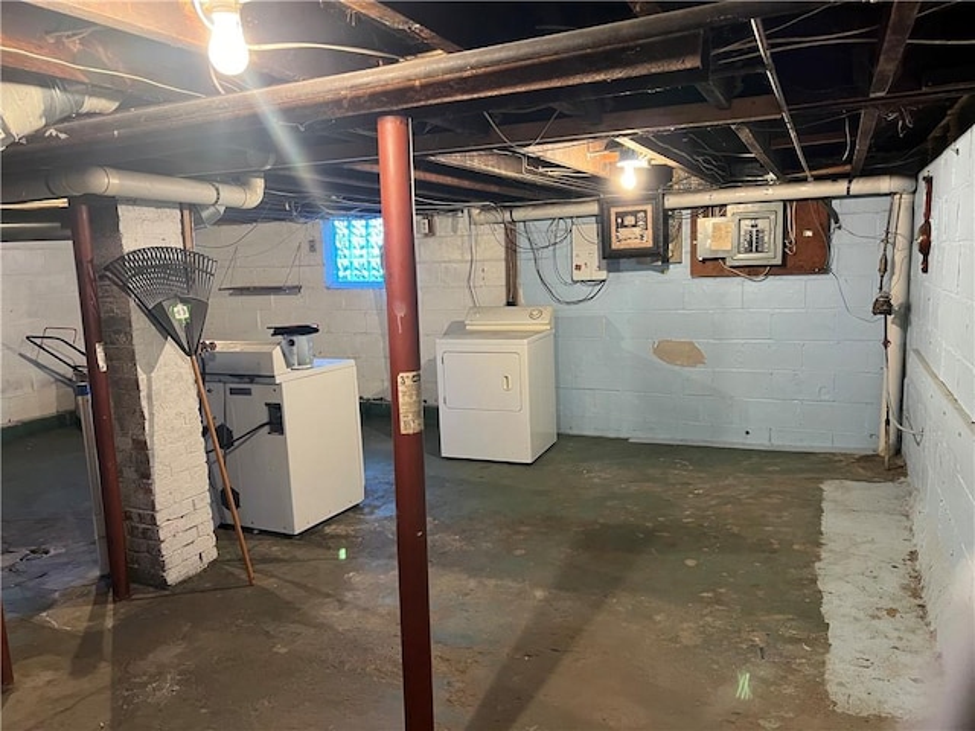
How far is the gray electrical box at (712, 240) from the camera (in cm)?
497.3
